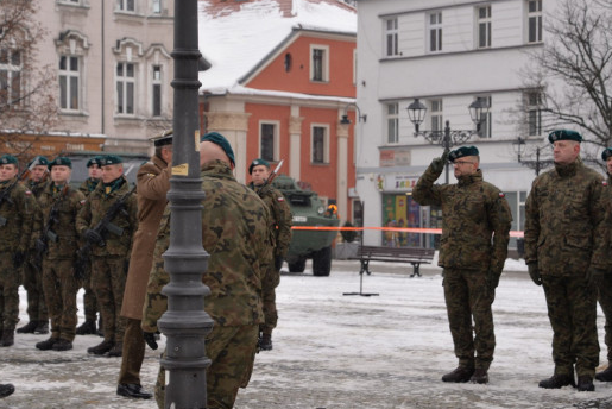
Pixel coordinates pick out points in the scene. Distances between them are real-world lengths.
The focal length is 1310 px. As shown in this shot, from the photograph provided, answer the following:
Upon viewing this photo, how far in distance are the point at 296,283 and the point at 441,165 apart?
47.5ft

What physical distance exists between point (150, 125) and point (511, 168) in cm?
1264

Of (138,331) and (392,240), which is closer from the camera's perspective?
(138,331)

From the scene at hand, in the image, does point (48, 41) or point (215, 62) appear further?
point (215, 62)

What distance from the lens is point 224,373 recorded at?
259 inches

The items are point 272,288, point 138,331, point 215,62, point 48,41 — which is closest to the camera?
point 138,331

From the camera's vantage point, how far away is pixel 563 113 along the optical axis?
40.5 meters

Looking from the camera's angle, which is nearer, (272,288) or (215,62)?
(272,288)

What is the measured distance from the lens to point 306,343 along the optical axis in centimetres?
1491

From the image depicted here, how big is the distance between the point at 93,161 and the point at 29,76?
87.3ft

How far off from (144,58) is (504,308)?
2732 centimetres

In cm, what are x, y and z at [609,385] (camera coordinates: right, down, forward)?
(270, 161, 1171)

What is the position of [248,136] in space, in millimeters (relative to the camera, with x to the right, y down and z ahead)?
(-2365, -2834, 54106)

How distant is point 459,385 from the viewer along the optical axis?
11.5 metres

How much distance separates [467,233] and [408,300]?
10668mm

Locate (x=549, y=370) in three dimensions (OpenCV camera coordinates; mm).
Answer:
(2358, 1603, 12734)

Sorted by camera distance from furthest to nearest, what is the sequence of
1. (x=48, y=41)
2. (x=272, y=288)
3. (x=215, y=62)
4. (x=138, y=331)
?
(x=215, y=62) > (x=48, y=41) > (x=272, y=288) > (x=138, y=331)

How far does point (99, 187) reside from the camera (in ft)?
45.3

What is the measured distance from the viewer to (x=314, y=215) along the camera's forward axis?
2808 centimetres

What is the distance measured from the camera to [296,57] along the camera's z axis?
5672 cm

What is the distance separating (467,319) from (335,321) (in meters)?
6.16

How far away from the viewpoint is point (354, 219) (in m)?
48.9

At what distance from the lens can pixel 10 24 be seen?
30735mm
